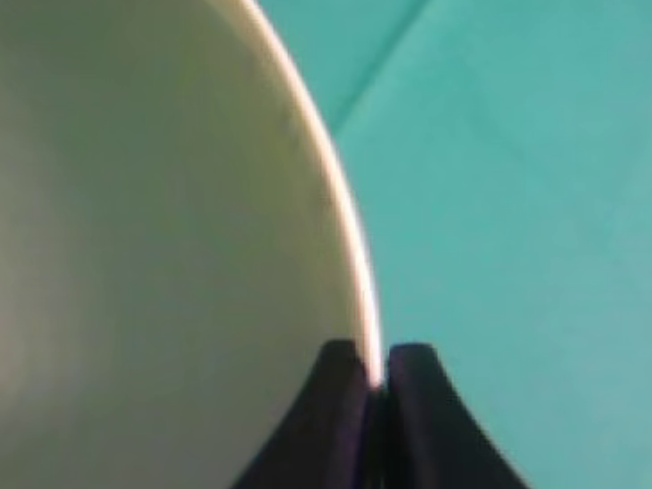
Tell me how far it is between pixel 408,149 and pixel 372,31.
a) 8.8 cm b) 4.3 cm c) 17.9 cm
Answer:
b
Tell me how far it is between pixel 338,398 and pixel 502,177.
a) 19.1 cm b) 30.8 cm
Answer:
a
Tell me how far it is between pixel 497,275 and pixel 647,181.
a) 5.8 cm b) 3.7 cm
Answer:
a
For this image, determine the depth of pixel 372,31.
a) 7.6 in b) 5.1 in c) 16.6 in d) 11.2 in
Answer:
d
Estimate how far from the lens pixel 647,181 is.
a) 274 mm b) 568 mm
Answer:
a
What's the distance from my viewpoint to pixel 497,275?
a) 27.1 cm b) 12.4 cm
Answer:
a
